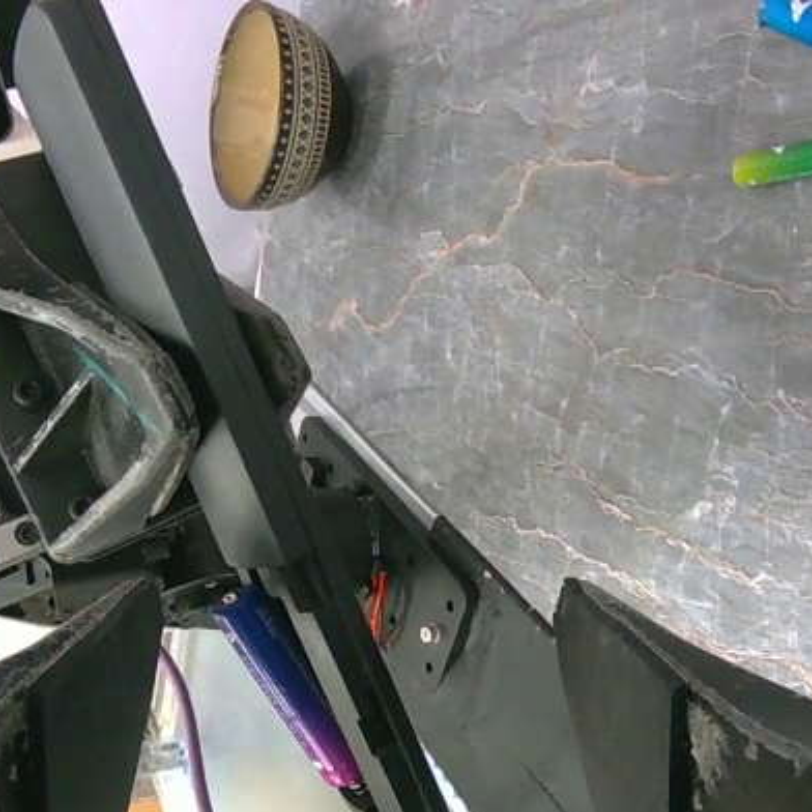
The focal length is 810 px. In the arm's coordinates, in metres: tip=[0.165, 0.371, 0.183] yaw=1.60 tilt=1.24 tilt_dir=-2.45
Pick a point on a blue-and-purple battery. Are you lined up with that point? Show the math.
Blue-and-purple battery: at (249, 616)
Where the gripper would land if lowered straight down: (354, 597)
Gap right in the picture ≈ -0.010 m
Gap up in the picture ≈ -0.003 m
Picture right, in the arm's axes = (cos(yaw), sin(yaw)) = (cos(1.60), sin(1.60)) = (-0.029, 1.000)
Picture up, in the arm's axes = (-sin(yaw), cos(yaw)) = (-1.000, -0.029)
Move = gap right * picture right + gap up * picture up = -0.010 * (-0.029, 1.000) + (-0.003) * (-1.000, -0.029) = (0.003, -0.010) m
Goal = tip + move = (0.165, 0.371) + (0.003, -0.010) = (0.168, 0.361) m
Length of the move = sqrt(0.003^2 + (-0.010)^2) = 0.010 m
Lined up (within 0.02 m)? 0.010 < 0.02, so yes
